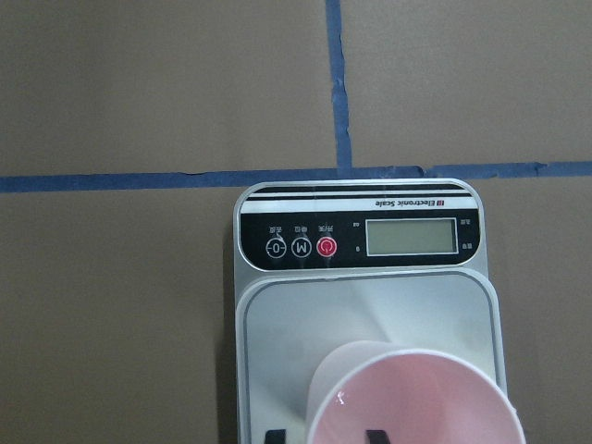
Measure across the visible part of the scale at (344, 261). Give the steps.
Actual size ≈ 14.3 cm
Edge pixels: (236, 314), (498, 306)
Size in pixels = √((498 − 236)² + (314 − 306)²) = 262 px
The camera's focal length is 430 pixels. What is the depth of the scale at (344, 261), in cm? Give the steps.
Distance from the camera = focal length × actual size / size in pixels = 430 × 14.3 / 262 = 23.5 cm
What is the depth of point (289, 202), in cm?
25.0
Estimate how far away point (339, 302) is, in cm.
23.3
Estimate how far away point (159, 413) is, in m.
0.253
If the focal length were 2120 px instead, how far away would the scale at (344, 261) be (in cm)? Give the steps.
Distance from the camera = focal length × actual size / size in pixels = 2120 × 14.3 / 262 = 115.7 cm
